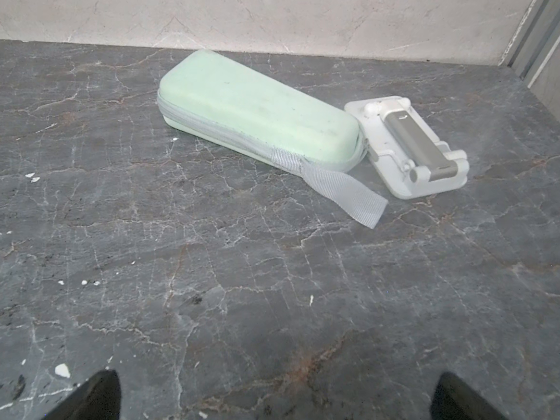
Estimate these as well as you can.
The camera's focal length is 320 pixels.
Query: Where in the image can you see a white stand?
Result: x=411, y=146
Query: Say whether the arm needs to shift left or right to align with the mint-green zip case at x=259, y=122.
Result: left
